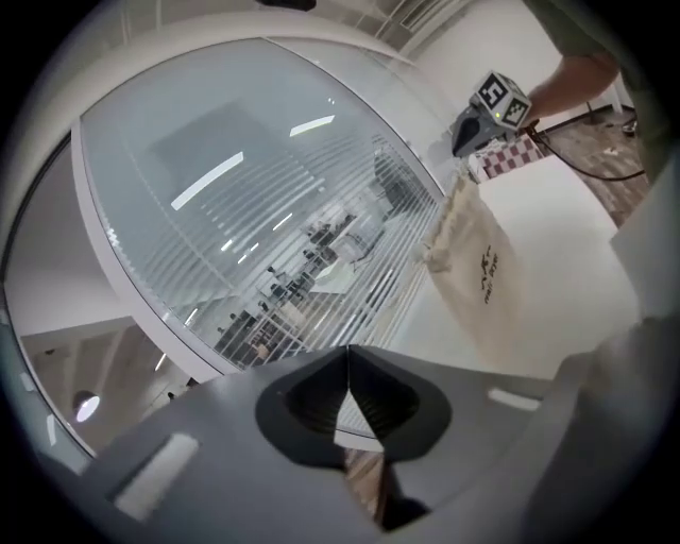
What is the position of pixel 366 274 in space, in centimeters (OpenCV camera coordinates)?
(7.2, 1.4, 46.9)

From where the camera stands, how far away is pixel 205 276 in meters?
0.290

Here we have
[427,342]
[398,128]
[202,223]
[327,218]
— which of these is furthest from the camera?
[398,128]

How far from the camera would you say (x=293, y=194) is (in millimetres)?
405

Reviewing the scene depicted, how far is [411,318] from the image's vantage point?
0.460 metres

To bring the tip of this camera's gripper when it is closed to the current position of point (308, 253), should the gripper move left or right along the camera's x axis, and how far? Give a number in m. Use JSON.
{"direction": "left", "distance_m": 0.093}

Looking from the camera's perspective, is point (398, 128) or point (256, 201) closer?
point (256, 201)

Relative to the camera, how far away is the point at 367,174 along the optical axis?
52.5 centimetres

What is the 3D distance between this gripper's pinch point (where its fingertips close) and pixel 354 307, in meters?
0.332

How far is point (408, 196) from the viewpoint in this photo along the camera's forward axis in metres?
0.608

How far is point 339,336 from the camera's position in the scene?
0.410m

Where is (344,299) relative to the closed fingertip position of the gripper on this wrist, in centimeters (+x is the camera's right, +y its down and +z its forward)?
(0.1, 2.6, 32.1)

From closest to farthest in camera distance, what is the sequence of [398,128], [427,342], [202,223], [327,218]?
1. [202,223]
2. [427,342]
3. [327,218]
4. [398,128]

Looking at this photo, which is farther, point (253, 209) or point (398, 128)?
point (398, 128)

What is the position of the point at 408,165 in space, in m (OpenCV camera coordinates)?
(0.311, -0.489, 0.637)

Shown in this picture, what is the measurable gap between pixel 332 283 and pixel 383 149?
60.5cm

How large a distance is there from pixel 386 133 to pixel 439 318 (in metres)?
0.799

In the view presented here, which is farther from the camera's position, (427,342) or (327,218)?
(327,218)

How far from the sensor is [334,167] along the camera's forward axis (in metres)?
0.469

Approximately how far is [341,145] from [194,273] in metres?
0.596

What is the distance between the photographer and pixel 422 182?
66.0cm

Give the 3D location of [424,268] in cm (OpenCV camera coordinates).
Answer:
(30.9, -0.7, 55.9)

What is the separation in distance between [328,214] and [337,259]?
0.135m

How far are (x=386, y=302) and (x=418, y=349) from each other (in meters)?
0.165

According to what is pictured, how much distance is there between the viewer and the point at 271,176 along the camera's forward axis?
37.9cm

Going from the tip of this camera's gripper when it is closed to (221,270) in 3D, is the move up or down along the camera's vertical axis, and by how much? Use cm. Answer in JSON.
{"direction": "up", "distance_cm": 5.3}

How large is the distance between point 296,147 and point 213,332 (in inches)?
21.85
